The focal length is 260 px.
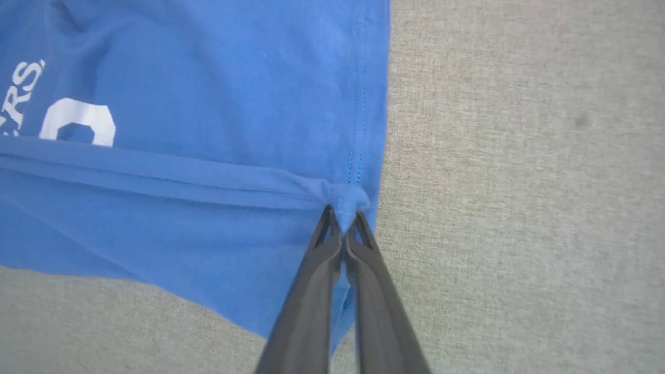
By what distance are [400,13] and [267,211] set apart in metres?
0.135

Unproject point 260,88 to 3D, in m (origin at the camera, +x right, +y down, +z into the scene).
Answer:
(-0.041, -0.055, 0.144)

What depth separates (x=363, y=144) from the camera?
0.432 feet

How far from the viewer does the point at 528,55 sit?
13.2cm

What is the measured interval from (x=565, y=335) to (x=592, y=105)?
0.115 metres

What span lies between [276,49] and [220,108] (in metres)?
0.046

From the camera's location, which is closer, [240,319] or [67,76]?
[240,319]

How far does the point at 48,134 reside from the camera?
15.8 cm

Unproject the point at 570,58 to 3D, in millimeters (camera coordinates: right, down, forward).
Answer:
(126, -67, 129)

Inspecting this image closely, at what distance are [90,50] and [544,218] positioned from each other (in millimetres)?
284

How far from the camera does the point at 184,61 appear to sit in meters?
0.154

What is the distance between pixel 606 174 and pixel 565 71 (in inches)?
2.21

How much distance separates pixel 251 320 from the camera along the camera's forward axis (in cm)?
13.4

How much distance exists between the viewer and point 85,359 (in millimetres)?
168

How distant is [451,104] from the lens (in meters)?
0.134

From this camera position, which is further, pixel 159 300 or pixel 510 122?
pixel 159 300

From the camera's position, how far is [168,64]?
0.156 meters

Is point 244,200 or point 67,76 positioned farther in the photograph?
point 67,76

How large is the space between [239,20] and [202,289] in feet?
0.510

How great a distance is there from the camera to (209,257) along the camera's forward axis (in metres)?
0.139

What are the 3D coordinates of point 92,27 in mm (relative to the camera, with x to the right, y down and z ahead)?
(-162, -107, 164)
